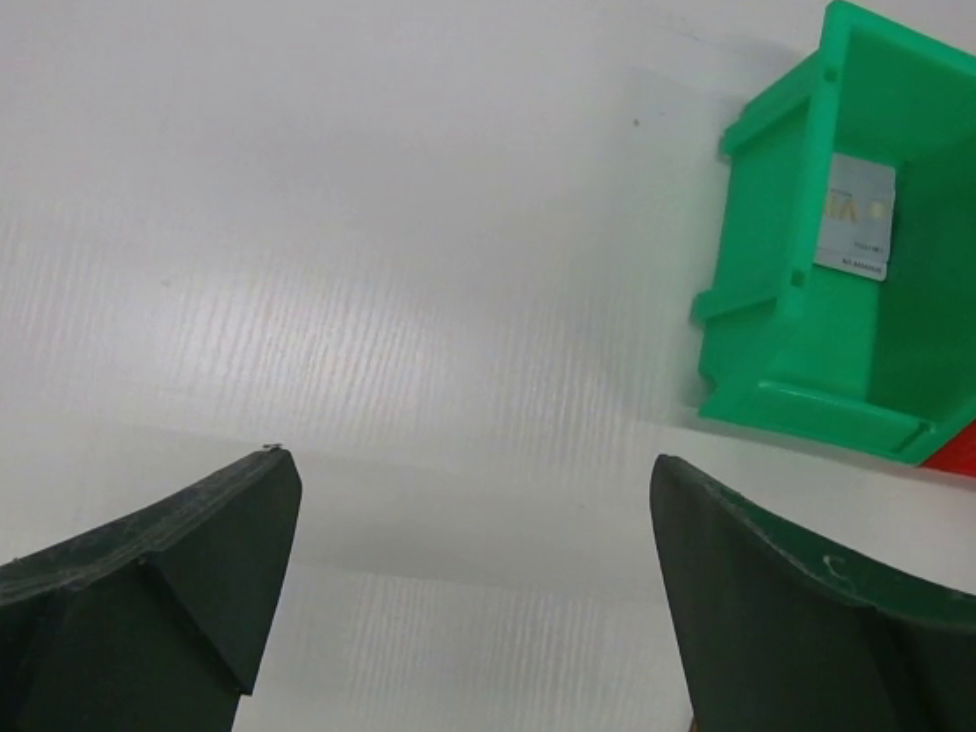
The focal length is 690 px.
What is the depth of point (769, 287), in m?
0.282
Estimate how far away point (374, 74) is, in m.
0.318
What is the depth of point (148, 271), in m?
0.291
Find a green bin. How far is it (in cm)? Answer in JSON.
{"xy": [818, 353], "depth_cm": 35.8}
